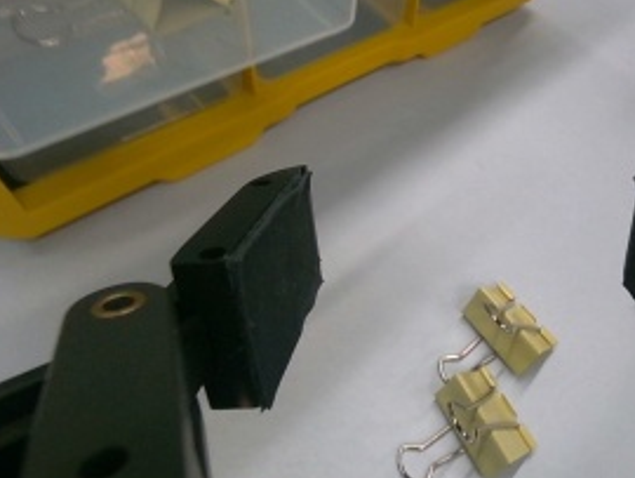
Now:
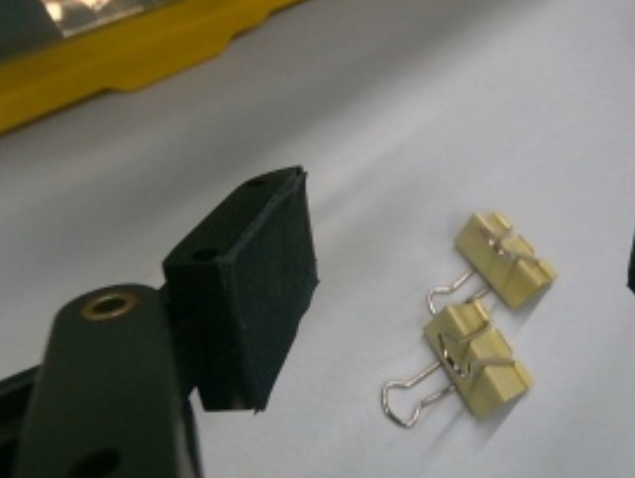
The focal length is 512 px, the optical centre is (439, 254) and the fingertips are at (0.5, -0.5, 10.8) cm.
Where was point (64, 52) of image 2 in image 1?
[122, 154]
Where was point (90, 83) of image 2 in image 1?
[142, 177]
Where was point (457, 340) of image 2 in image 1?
[465, 407]
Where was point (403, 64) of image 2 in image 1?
[414, 147]
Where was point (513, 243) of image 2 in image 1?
[516, 313]
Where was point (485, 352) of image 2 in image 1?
[491, 417]
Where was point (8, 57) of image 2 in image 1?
[77, 160]
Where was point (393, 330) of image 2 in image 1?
[408, 396]
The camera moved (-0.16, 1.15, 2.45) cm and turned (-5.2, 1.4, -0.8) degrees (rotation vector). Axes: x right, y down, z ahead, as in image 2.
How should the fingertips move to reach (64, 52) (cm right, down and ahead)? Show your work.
Same point in image 1: (122, 154)
Lens distortion: small
With the camera's turn undone = (122, 154) rotated by (5.2, -1.4, 0.8) degrees = (99, 98)
Parallax in y = 98 - 52 = 46 px
Pixels from centre = 98 - 254 = -156 px
Depth = (focal length * move down - pixels from centre * move ahead) / parallax = (512 * 1.15 - (-156) * 2.45) / 46 = (588.8 - (-382.2)) / 46 = 971 / 46 = 21.1 cm
Right of the camera: about -15.6 cm
Down from the camera: about -8.4 cm
From the fingertips = (right, down, depth) - fingertips = (-15.6, -8.4, 21.1) - (0.5, -0.5, 10.8) = (-16.1, -7.9, 10.3) cm
Between the fingers? no
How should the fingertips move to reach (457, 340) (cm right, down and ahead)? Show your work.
Same point in image 1: (465, 407)
Lens distortion: small
With the camera's turn undone = (465, 407) rotated by (5.2, -1.4, 0.8) degrees = (450, 358)
Parallax in y = 358 - 340 = 18 px
Pixels from centre = 358 - 254 = 104 px
Depth = (focal length * move down - pixels from centre * move ahead) / parallax = (512 * 1.15 - 104 * 2.45) / 18 = (588.8 - 254.8) / 18 = 334 / 18 = 18.6 cm
Right of the camera = (x - centre x) * depth / focal length = (457 - 439) * 18.6 / 512 = 0.7 cm
Down from the camera = (y - centre y) * depth / focal length = (340 - 254) * 18.6 / 512 = 3.1 cm
From the fingertips = (right, down, depth) - fingertips = (0.7, 3.1, 18.6) - (0.5, -0.5, 10.8) = (0.2, 3.6, 7.8) cm
Between the fingers? no
